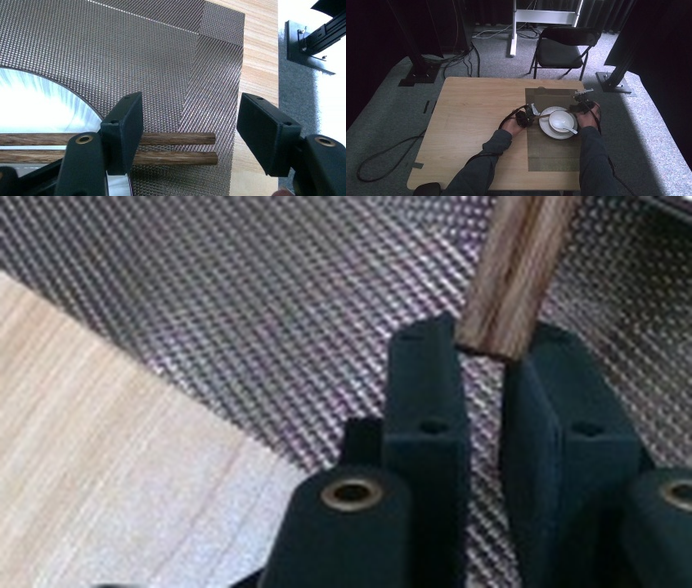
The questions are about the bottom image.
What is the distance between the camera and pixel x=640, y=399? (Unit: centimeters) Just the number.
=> 11.6
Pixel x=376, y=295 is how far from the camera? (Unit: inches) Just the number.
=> 5.3
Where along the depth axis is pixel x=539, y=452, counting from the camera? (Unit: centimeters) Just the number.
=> 8.2
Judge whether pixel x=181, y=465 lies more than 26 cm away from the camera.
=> no
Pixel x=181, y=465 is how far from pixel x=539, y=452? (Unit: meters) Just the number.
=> 0.077
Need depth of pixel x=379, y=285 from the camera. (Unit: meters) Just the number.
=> 0.135
